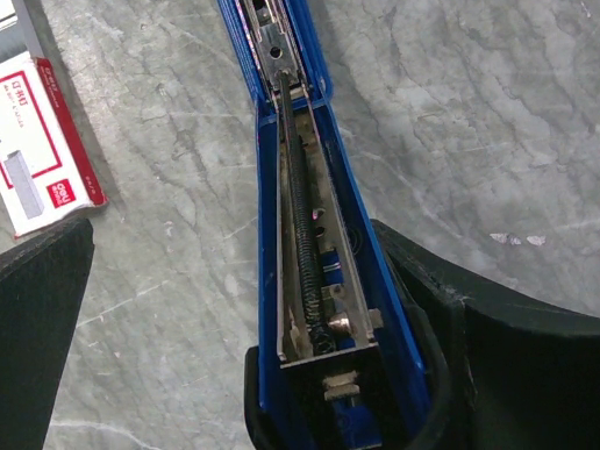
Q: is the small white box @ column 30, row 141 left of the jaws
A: yes
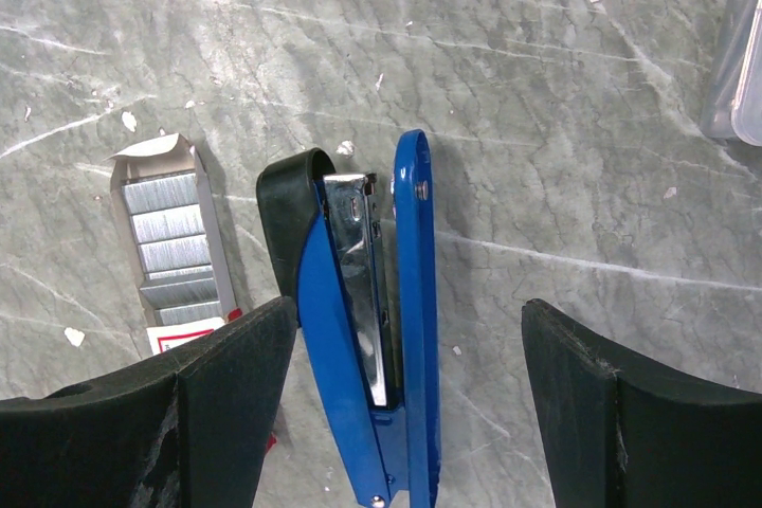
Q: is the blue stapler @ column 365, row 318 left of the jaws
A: yes
